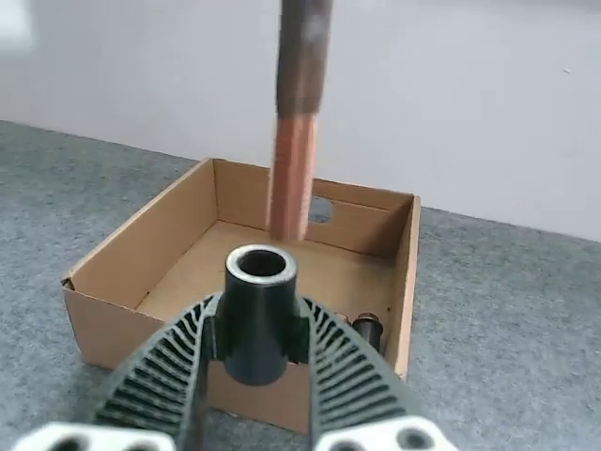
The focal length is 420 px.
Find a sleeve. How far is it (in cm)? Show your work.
Position in the image: (258, 348)
Edges: (260, 244), (260, 385)
Apparent span = 385 - 244 = 141 px
Real span: about 4.0 cm
Depth = focal length * real span / apparent span = 420 * 4.0 / 141 = 11.9 cm
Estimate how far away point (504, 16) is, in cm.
36.0
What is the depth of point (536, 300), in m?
0.339
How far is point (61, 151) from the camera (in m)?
0.542
